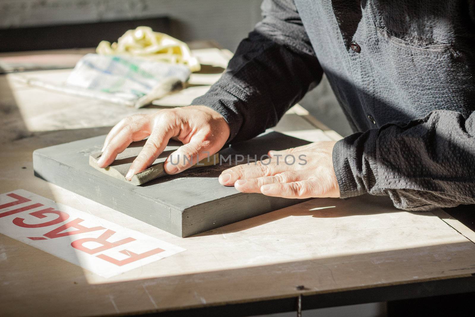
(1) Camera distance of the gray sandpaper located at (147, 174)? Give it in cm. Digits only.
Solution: 103.7
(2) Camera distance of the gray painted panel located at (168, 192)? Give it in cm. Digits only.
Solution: 101.4
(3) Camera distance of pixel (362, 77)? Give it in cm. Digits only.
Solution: 118.2
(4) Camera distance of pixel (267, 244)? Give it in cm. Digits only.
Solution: 96.3
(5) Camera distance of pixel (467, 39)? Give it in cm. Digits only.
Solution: 102.8
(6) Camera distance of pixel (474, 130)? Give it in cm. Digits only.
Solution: 97.8
